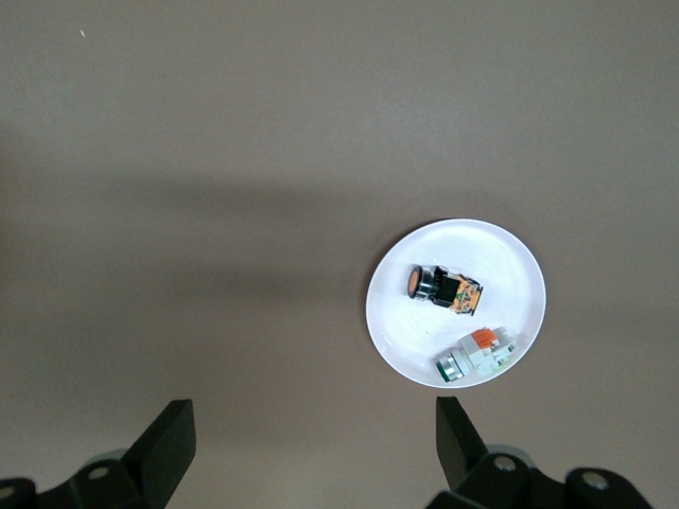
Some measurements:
[INFO] distance from camera to pixel [268, 469]: 48.8 centimetres
[INFO] lens-to-pixel [292, 217] distance: 41.9 centimetres
[INFO] distance from camera to pixel [283, 165]: 40.8 centimetres
[INFO] d(pixel [268, 469], pixel [166, 134]): 39.4 centimetres
[INFO] pixel [47, 108] z-depth: 39.6 centimetres
[INFO] pixel [166, 134] depth value: 40.1 centimetres
